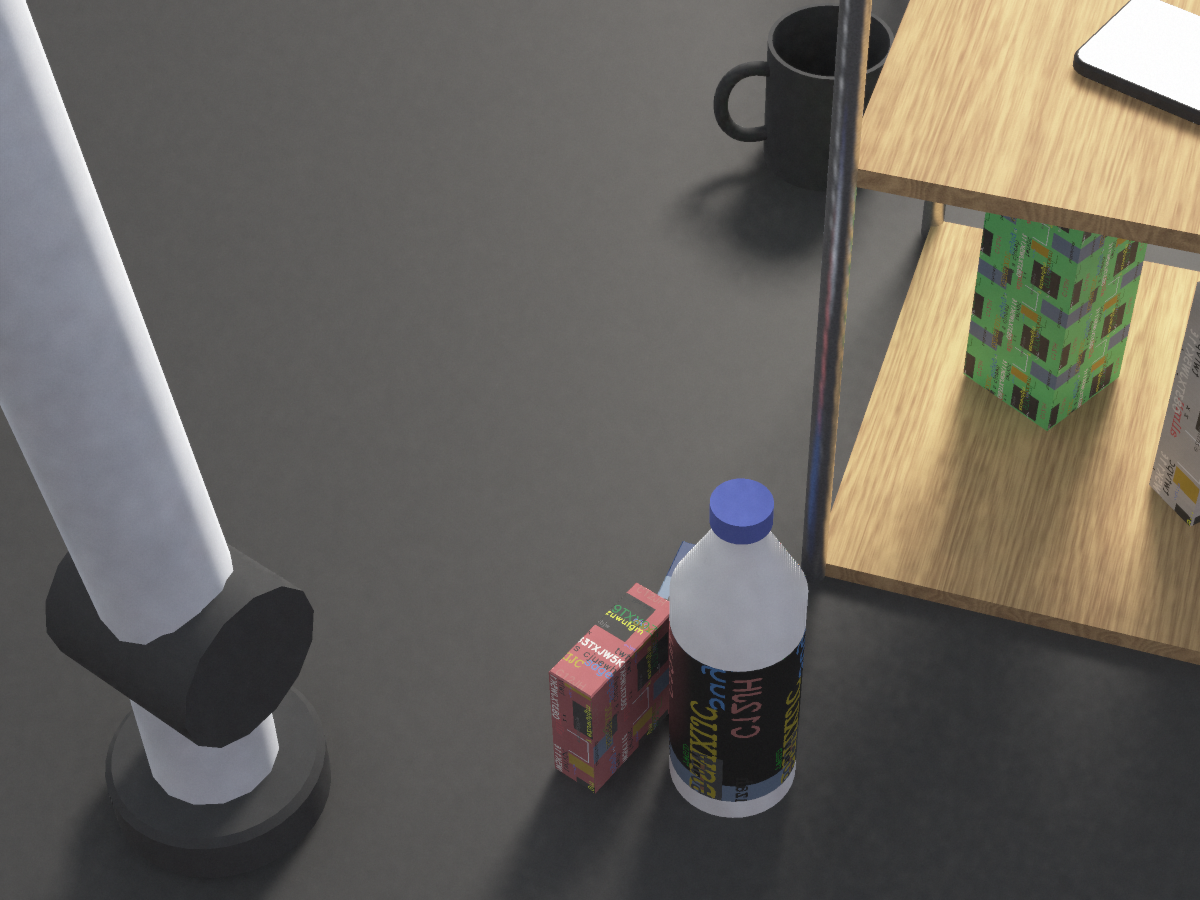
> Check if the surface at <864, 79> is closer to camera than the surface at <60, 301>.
no
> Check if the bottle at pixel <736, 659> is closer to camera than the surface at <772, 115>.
yes
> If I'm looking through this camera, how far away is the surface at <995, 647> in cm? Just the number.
122.9
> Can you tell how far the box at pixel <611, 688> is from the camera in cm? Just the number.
112.1
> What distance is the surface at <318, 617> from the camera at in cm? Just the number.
125.4
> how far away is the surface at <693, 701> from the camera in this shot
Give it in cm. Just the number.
109.4
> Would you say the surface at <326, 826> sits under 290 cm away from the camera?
yes
